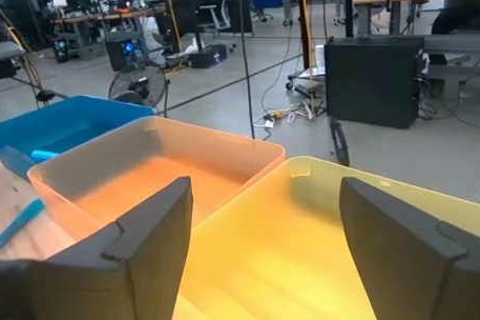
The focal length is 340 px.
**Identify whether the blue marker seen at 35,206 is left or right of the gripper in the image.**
left

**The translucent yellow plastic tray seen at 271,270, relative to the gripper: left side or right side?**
right

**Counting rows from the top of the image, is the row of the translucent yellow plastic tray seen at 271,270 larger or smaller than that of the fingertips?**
larger

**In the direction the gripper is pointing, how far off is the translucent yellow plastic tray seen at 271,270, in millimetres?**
about 141 millimetres

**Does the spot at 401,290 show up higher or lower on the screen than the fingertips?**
lower

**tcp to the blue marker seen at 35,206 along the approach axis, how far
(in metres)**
about 0.280 metres

